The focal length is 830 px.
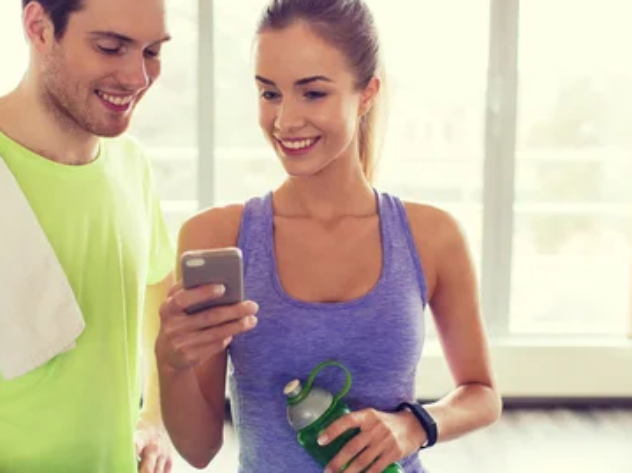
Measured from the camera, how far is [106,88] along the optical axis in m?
1.06

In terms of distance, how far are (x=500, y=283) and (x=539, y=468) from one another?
0.97m

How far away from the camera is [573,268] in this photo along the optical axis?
7.09 meters

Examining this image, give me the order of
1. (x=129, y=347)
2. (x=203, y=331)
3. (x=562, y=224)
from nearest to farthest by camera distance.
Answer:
(x=203, y=331), (x=129, y=347), (x=562, y=224)

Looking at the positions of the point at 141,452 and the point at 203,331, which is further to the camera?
the point at 141,452

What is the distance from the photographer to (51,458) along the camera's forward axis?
3.30ft

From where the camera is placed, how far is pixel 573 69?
5.65 meters

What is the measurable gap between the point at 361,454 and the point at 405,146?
3416 mm

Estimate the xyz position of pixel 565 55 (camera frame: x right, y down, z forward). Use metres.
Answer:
(1.21, -0.88, 4.05)

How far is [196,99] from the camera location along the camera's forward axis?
11.8 feet

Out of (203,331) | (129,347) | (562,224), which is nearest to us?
(203,331)

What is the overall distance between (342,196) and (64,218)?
1.28 ft

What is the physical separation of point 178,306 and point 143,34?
1.26 ft

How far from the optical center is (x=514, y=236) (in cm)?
380

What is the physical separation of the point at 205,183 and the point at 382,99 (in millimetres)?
2474

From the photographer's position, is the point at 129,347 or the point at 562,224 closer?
the point at 129,347

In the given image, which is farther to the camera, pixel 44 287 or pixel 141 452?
pixel 141 452

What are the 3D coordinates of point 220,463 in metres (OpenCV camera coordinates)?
(-0.34, 0.81, 3.00)

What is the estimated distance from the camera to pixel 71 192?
3.44 feet

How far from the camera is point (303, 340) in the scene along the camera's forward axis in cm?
104

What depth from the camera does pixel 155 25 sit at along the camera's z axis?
3.57 feet

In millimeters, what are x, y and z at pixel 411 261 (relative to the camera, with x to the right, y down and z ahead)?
(126, 32, 1112)

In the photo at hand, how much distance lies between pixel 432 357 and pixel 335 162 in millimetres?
2662
